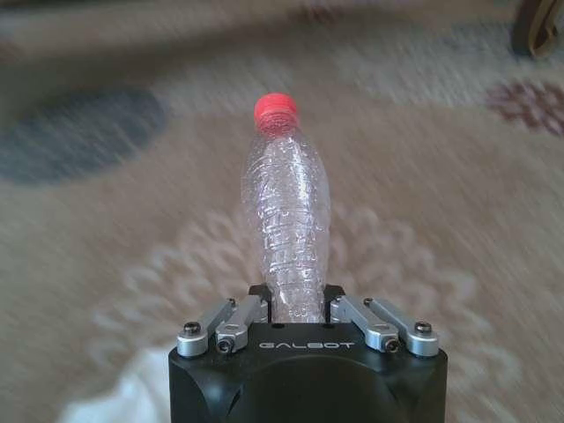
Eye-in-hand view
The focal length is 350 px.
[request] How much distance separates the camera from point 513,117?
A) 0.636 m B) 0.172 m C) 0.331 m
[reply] A) 0.636 m
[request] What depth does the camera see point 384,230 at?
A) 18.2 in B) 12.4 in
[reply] A) 18.2 in
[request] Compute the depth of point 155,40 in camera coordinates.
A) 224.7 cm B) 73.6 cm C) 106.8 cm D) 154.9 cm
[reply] C) 106.8 cm
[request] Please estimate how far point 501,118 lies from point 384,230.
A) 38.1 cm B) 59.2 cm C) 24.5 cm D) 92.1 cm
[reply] A) 38.1 cm
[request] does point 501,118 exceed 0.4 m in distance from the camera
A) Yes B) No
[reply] A) Yes
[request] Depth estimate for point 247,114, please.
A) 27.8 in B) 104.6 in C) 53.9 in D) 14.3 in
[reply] A) 27.8 in
